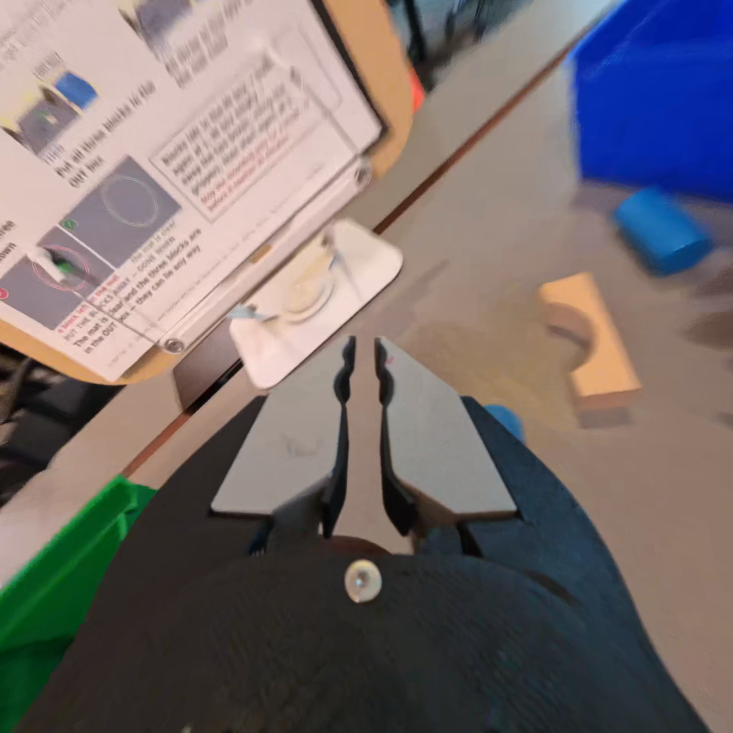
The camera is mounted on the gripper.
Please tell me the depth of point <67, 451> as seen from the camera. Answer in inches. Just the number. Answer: 19.5
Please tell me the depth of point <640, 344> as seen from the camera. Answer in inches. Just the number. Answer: 8.3
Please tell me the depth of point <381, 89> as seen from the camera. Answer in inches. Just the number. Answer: 8.7
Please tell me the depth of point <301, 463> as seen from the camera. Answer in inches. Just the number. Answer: 2.9
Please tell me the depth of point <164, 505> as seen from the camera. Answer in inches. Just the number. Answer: 2.5
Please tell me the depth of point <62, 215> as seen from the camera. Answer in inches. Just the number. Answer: 7.5
